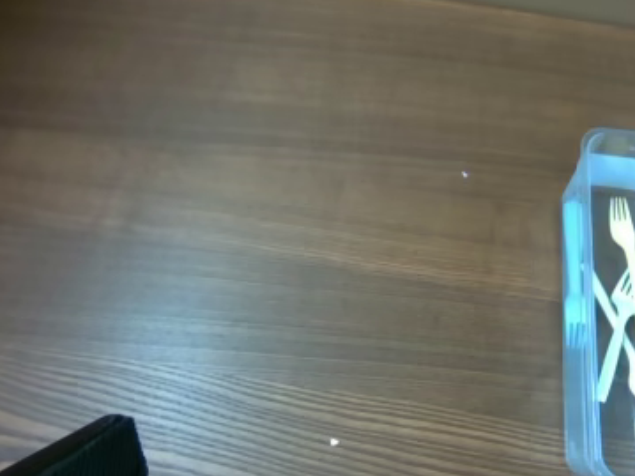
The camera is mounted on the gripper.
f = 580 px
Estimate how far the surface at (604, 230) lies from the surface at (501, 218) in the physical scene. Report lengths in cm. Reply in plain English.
About 10.9 cm apart.
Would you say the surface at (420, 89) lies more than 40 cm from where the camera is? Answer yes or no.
yes
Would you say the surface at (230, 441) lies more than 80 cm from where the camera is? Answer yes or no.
no
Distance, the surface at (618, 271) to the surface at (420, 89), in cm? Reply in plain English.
Just about 30.0 cm.
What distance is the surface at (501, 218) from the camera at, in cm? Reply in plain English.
Maybe 58.1 cm.
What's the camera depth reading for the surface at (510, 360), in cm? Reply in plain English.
Estimated at 52.0 cm.
